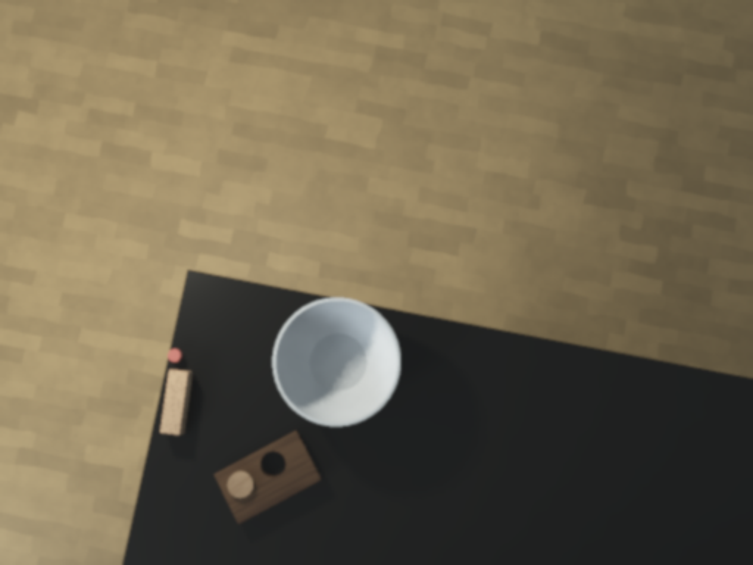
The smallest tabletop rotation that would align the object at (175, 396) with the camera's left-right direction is 84 degrees.
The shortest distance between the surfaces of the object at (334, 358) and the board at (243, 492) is 3.5 centimetres.
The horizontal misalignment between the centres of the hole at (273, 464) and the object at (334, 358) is 15.5 centimetres.
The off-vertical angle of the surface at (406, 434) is 90 degrees.
